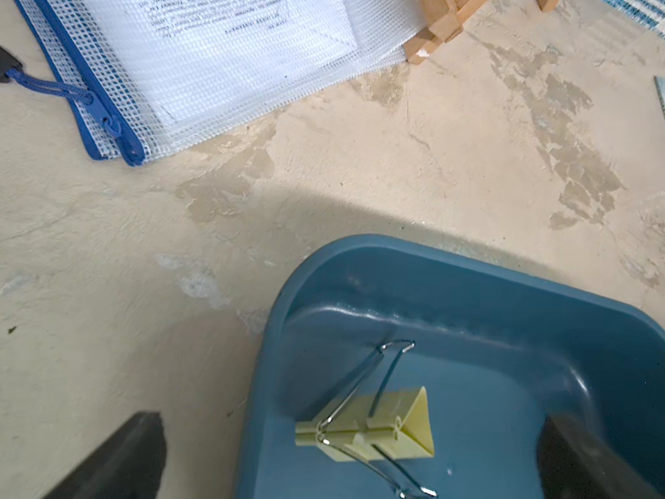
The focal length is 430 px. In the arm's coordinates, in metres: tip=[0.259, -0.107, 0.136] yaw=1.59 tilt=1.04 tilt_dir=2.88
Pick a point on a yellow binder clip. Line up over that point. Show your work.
Yellow binder clip: pixel (387, 422)
Going straight down, the gripper lands at: (239, 439)
Error right in the image ≈ 0.046 m
Error up in the image ≈ 0.005 m
Image right, in the arm's axes = (cos(yaw), sin(yaw)) = (cos(1.59), sin(1.59)) = (-0.019, 1.000)
Image up, in the arm's axes = (-sin(yaw), cos(yaw)) = (-1.000, -0.019)
Move = error right × image right + error up × image up = 0.046 × (-0.019, 1.000) + 0.005 × (-1.000, -0.019) = (-0.006, 0.046) m
New position = tip + move = (0.259, -0.107) + (-0.006, 0.046) = (0.253, -0.061) m
Length of the move = √((-0.006)² + 0.046²) = 0.046 m
Lined up to begin with (within 0.02 m)? 0.046 ≥ 0.02, so no
